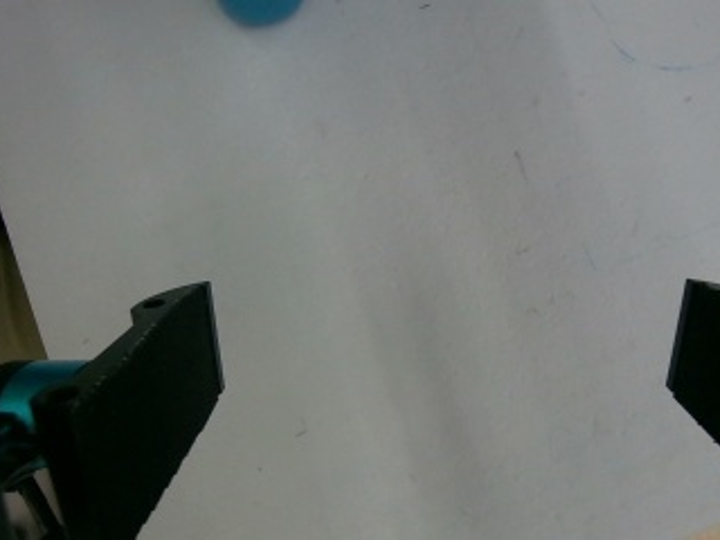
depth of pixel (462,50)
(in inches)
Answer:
9.0 inches
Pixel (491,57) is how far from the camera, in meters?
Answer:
0.226 meters
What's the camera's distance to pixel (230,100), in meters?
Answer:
0.235 meters
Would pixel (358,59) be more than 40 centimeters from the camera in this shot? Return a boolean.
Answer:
false
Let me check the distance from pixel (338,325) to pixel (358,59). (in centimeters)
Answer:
12.5 centimeters
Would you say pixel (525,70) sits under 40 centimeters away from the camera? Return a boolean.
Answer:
true
